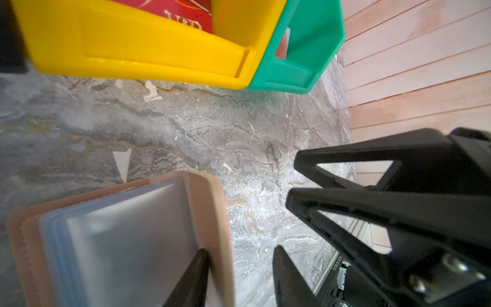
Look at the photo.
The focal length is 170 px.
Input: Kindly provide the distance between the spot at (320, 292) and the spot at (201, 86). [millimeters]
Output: ~338 mm
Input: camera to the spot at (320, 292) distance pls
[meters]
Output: ~0.280 m
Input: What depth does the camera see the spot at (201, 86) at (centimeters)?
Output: ~15.0 cm
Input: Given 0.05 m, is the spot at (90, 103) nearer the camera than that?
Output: No
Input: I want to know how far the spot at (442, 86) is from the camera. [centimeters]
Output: ~40.2 cm
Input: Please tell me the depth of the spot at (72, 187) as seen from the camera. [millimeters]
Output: ~90 mm
